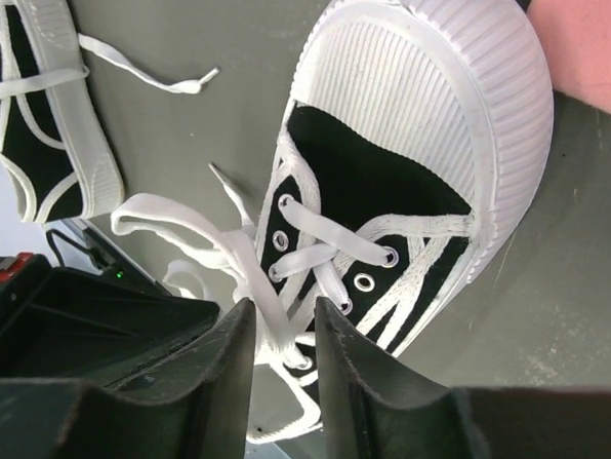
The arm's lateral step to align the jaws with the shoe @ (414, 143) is 4.1 cm to the right.
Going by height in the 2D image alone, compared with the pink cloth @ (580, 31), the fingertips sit lower.
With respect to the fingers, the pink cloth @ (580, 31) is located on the right.
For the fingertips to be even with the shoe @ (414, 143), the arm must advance 2.6 cm.
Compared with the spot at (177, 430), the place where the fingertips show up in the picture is higher.
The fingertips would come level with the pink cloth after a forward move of 3.2 cm.
